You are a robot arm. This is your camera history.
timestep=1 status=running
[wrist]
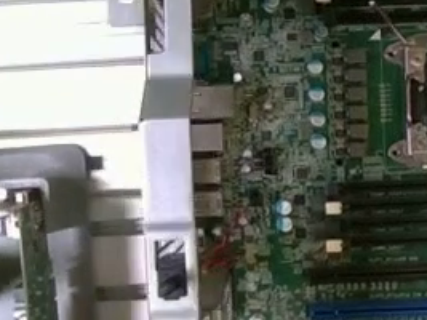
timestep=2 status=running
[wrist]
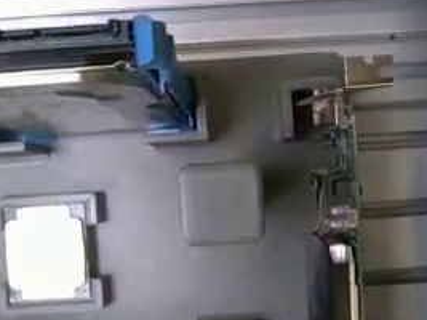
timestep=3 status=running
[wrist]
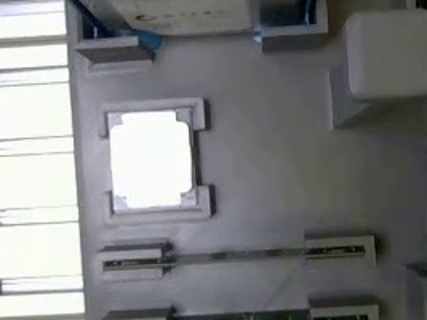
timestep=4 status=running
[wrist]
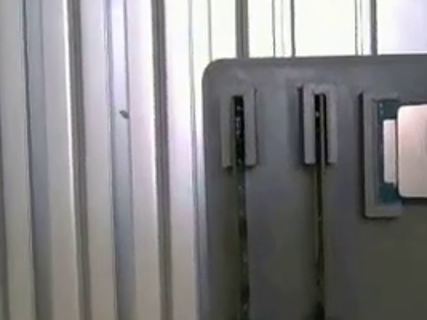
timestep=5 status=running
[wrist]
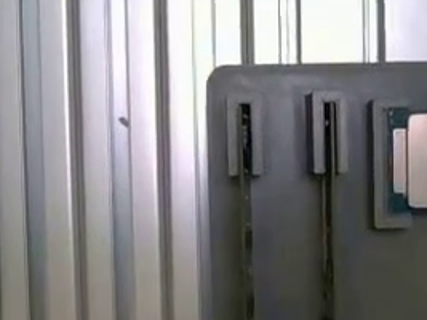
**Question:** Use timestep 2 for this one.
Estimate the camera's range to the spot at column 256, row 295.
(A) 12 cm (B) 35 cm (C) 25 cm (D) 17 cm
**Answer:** B

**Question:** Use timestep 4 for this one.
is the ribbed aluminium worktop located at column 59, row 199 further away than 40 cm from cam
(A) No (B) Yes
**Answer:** A

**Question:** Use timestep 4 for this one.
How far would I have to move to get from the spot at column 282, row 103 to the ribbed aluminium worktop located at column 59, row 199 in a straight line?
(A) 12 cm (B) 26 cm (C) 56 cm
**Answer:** A

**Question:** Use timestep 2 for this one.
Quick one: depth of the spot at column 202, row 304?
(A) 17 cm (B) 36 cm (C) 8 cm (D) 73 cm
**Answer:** B

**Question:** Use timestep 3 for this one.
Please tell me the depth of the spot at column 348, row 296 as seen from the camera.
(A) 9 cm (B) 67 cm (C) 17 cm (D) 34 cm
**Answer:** D

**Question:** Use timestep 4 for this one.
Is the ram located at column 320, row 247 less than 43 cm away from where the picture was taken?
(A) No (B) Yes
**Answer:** B

